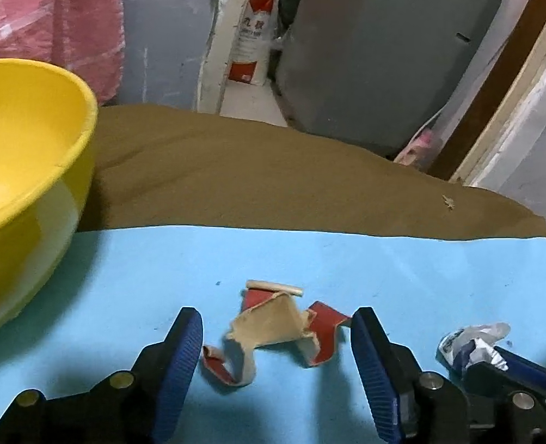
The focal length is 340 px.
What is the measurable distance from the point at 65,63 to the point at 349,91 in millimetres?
889

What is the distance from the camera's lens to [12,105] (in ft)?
0.387

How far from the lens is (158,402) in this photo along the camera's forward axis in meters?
0.069

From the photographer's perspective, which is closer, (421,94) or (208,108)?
(208,108)

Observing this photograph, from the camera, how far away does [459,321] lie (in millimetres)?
157

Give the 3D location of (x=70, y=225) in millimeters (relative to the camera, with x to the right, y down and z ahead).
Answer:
(-65, 1, 94)

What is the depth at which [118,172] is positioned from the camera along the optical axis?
15.9 cm

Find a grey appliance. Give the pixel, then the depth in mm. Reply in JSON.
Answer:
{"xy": [386, 48], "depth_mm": 891}

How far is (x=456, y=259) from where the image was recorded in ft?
0.597

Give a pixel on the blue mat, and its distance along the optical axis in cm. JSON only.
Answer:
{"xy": [109, 298], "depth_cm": 11.6}

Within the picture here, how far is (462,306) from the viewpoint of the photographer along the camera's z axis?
16.4cm

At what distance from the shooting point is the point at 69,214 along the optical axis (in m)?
0.089

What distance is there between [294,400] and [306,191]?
0.356ft

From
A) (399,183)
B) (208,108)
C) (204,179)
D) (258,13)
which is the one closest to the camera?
(204,179)

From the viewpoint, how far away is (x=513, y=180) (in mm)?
784

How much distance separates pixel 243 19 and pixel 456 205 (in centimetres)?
47.5

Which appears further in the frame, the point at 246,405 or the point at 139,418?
the point at 246,405

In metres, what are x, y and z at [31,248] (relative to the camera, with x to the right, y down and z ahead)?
(-0.064, 0.007, 0.072)

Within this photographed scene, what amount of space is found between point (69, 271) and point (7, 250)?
6.1cm
